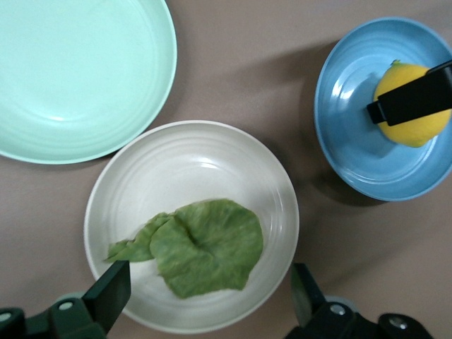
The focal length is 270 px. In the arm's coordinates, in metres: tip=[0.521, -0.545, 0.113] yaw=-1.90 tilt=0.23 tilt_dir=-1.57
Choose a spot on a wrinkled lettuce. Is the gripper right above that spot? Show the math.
Wrinkled lettuce: at (201, 247)
Where the gripper would land: (195, 237)
Gap right in the image ≈ 0.007 m
Gap up in the image ≈ -0.010 m
Image right, in the arm's axes = (cos(yaw), sin(yaw)) = (cos(-1.90), sin(-1.90)) = (-0.323, -0.946)
Image up, in the arm's axes = (-sin(yaw), cos(yaw)) = (0.946, -0.323)
Move = gap right · image right + gap up · image up = 0.007 · (-0.323, -0.946) + (-0.010) · (0.946, -0.323) = (-0.012, -0.003) m
Target = tip + move = (0.521, -0.545) + (-0.012, -0.003) = (0.509, -0.548) m
Distance to move = √((-0.012)² + (-0.003)²) = 0.012 m
Lined up (within 0.02 m)? 0.012 < 0.02, so yes
